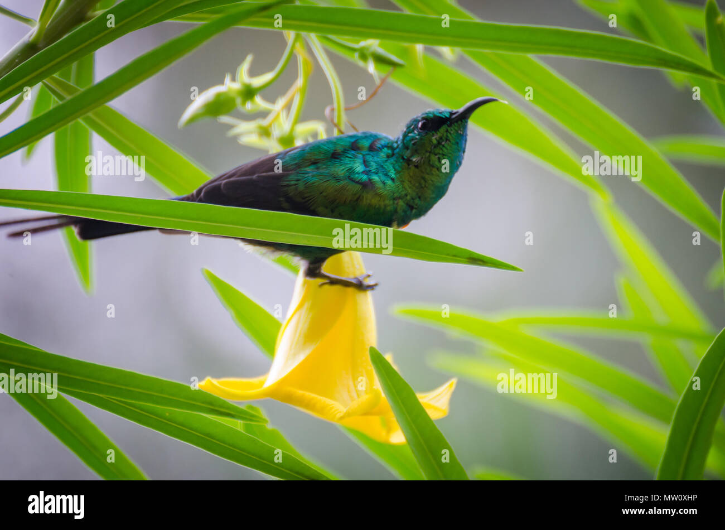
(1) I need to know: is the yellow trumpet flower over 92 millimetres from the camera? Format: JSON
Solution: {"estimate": true}
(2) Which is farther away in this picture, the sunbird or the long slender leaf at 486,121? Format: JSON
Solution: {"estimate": "long slender leaf"}
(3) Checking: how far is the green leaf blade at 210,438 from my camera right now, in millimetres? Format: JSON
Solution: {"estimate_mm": 185}
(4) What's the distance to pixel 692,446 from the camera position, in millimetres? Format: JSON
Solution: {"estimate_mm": 197}
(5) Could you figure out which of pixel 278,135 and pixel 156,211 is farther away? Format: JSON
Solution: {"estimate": "pixel 278,135"}
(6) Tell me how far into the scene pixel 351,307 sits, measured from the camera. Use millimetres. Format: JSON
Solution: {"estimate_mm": 177}
